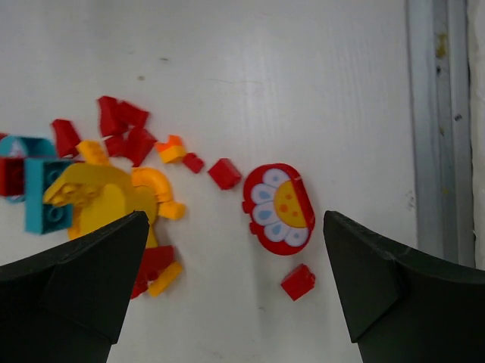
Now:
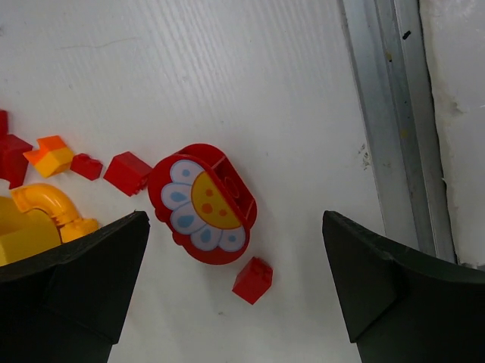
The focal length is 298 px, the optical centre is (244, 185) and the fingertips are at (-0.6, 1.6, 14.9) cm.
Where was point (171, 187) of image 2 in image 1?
[261, 186]
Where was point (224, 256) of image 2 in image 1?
[286, 249]
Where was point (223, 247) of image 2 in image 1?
[288, 241]
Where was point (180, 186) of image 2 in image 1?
[268, 187]
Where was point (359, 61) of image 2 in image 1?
[418, 129]
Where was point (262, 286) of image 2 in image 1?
[306, 286]
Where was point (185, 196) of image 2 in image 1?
[270, 195]
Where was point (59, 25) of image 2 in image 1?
[209, 64]
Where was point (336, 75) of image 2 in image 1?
[399, 136]
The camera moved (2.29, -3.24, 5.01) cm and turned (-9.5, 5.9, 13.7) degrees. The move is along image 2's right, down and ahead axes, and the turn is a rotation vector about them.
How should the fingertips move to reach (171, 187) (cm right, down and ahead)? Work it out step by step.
In image 1: (261, 186)
Lens distortion: small
With the camera's turn undone = (261, 186) rotated by (9.5, -5.9, -13.7) degrees = (224, 136)
Disparity in x = 224 - 171 = 53 px
Pixels from centre = 224 - 244 = -20 px
Depth = (focal length × move right - pixels from centre × move ahead) / disparity = (298 × 2.29 - (-20) × 5.01) / 53 = (682.42 - (-100.2)) / 53 = 782.62 / 53 = 14.8 cm
Right of the camera = (x - centre x) × depth / focal length = (171 - 244) × 14.8 / 298 = -3.6 cm
Down from the camera = (y - centre y) × depth / focal length = (187 - 185) × 14.8 / 298 = 0.1 cm
Offset = (right, down, depth) - fingertips = (-3.6, 0.1, 14.8) - (-0.6, 1.6, 14.9) = (-3.0, -1.5, -0.1) cm
Would closing now pinch that exact spot? maybe
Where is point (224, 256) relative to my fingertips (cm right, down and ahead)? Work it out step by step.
In image 1: (286, 249)
Lens distortion: small
With the camera's turn undone = (286, 249) rotated by (9.5, -5.9, -13.7) degrees = (262, 191)
Disparity in y = 191 - 256 = -65 px
Pixels from centre = 191 - 185 = 6 px
Depth = (focal length × move down - pixels from centre × move ahead) / disparity = (298 × (-3.24) - 6 × 5.01) / (-65) = (-965.52 - 30.06) / (-65) = -995.58 / (-65) = 15.3 cm
Right of the camera = (x - centre x) × depth / focal length = (224 - 244) × 15.3 / 298 = -1.0 cm
Down from the camera = (y - centre y) × depth / focal length = (256 - 185) × 15.3 / 298 = 3.6 cm
Offset = (right, down, depth) - fingertips = (-1.0, 3.6, 15.3) - (-0.6, 1.6, 14.9) = (-0.4, 2.0, 0.4) cm
Would closing now pinch that exact spot? maybe
